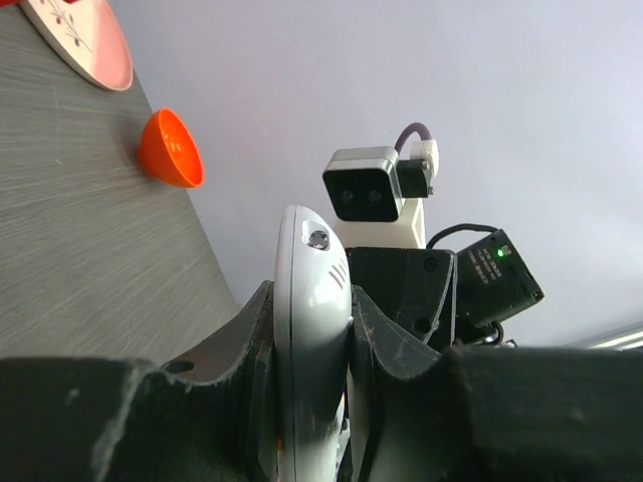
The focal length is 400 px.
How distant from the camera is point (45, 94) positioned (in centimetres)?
38.7

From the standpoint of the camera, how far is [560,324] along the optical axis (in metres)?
0.78

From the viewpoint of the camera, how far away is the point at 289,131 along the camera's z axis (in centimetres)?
67.0

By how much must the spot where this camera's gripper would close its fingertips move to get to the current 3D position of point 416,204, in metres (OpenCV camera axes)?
(0.061, -0.042, 0.092)

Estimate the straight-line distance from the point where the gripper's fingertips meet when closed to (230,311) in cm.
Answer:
54.7

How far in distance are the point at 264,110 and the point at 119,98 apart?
0.732 ft

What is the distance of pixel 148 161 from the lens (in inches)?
20.23

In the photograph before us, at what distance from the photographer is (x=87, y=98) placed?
1.503 ft

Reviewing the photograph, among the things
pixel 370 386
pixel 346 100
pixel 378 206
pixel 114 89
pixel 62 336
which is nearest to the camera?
pixel 370 386

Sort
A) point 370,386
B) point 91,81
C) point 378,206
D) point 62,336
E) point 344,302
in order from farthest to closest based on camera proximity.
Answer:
point 91,81 → point 62,336 → point 378,206 → point 344,302 → point 370,386

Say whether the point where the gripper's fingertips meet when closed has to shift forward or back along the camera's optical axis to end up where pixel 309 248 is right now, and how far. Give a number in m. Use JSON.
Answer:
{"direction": "back", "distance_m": 0.054}

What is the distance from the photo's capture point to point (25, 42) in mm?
384

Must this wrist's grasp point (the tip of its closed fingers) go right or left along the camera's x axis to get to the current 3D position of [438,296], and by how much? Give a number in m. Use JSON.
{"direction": "right", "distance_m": 0.060}

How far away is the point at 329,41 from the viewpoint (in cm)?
63.8

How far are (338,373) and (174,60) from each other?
2.245 ft

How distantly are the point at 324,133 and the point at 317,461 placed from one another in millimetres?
624

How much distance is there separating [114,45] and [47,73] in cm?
17.9

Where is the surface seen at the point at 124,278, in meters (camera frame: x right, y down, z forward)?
(-0.208, 0.037, 0.411)

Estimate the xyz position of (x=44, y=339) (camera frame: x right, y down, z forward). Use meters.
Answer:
(-0.208, 0.072, 0.291)

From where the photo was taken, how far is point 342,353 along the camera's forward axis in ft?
0.30

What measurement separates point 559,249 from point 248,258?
22.80 inches

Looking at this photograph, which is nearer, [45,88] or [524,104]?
[45,88]

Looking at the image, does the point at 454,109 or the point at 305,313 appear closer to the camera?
the point at 305,313

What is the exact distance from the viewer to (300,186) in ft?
2.28

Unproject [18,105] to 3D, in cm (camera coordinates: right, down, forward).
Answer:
(-27.0, -12.2, 34.6)

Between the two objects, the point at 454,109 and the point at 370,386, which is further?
the point at 454,109

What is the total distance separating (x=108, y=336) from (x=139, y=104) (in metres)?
0.38
